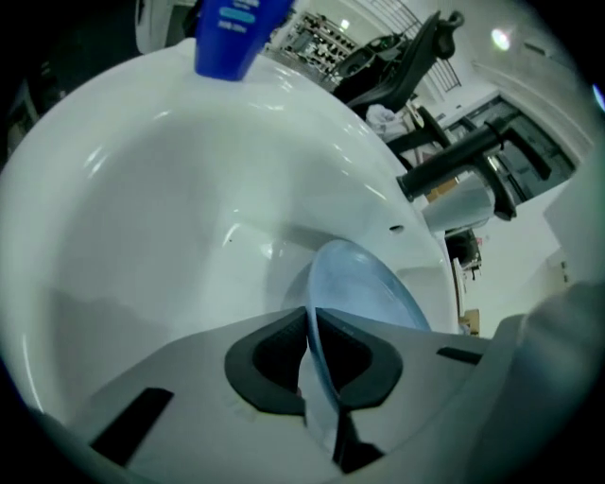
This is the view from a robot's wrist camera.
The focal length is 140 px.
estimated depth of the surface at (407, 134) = 37 centimeters
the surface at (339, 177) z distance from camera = 13 centimeters
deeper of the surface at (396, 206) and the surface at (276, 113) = the surface at (396, 206)
